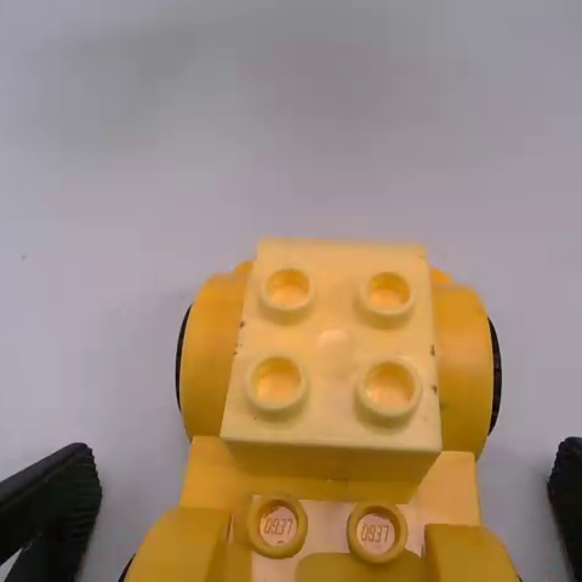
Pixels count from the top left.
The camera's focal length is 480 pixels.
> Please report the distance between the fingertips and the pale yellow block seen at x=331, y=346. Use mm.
I estimate 33 mm.
